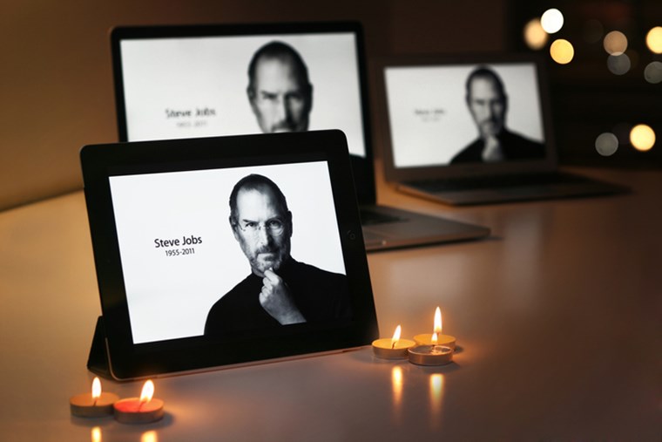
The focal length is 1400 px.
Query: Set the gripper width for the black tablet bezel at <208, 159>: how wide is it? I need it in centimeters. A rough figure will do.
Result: 22cm.
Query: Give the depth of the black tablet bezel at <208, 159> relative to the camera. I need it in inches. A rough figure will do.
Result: 46in.
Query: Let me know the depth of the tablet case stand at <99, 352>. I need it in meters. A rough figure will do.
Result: 1.13m.
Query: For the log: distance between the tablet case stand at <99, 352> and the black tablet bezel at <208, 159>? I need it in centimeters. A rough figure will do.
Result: 18cm.
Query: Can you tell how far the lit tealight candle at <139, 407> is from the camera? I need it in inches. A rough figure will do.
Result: 41in.
